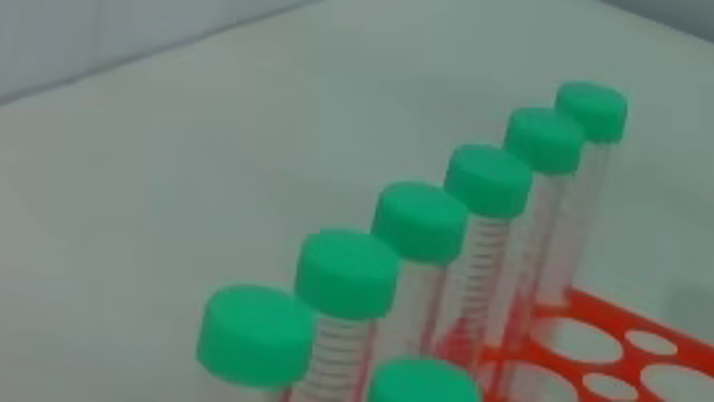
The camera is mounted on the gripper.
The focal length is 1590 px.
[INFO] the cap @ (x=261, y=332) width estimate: 2.0 cm.
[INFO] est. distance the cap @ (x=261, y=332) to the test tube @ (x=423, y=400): 3.3 cm.
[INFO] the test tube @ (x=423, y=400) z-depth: 29.1 cm.
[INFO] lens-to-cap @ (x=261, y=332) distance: 29.5 cm.
